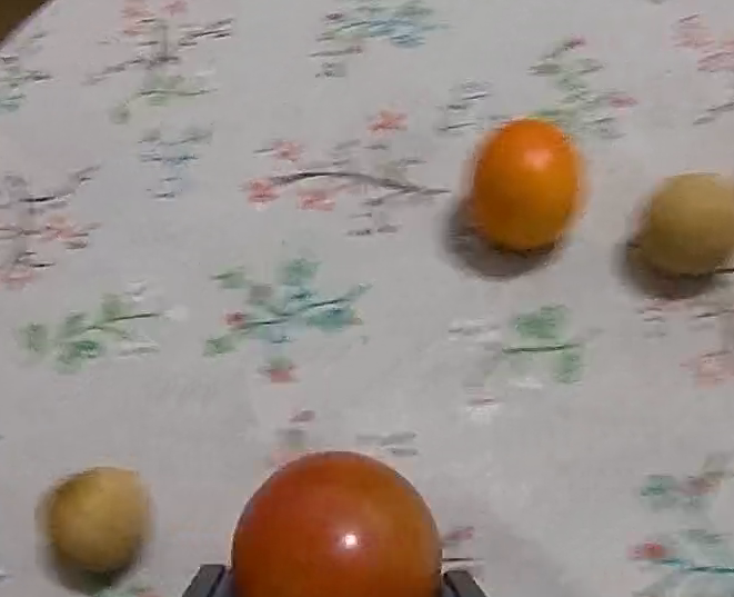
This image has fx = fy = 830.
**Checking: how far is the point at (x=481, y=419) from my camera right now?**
19.6 cm

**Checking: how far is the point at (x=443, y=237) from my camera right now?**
23.0 cm

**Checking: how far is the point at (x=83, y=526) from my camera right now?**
17.4 cm

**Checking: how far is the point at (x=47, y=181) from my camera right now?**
27.1 cm

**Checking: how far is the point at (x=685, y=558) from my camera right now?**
16.7 cm

